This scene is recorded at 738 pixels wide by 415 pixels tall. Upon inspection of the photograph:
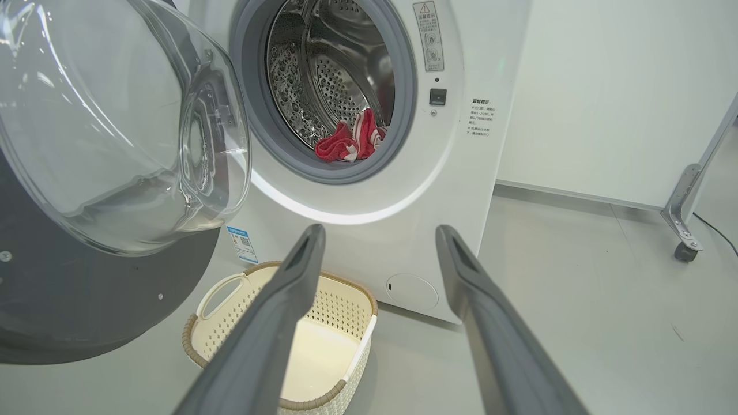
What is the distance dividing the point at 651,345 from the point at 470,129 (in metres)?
0.600

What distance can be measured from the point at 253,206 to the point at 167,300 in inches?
11.91

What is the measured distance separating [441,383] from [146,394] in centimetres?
53.0

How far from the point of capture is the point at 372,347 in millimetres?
564

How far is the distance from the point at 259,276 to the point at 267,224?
0.117 metres

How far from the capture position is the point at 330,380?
1.620ft

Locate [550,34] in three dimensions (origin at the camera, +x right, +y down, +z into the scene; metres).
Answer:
(0.478, -0.506, 0.716)

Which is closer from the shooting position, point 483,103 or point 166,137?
point 166,137

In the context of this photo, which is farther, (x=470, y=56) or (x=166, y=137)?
(x=470, y=56)

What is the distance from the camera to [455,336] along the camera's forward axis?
1.895 feet

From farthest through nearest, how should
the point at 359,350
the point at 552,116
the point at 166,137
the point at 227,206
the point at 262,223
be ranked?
1. the point at 552,116
2. the point at 262,223
3. the point at 359,350
4. the point at 227,206
5. the point at 166,137

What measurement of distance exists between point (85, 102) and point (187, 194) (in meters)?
0.096

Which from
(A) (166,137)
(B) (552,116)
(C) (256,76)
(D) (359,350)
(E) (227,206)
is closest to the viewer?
(A) (166,137)

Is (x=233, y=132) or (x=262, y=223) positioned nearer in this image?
(x=233, y=132)

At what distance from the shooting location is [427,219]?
0.461m

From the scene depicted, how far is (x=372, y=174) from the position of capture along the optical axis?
47.2 centimetres

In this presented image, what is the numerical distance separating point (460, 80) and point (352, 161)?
0.823ft

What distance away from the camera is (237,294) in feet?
1.713

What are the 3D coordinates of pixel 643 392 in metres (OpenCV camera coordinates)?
(0.485, 0.292, 0.464)

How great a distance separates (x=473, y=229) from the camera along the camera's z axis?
44.2 cm

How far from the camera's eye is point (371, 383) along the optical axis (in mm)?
504

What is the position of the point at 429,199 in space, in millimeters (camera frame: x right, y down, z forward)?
(95, -45, 439)

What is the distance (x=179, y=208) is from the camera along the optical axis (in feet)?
0.851
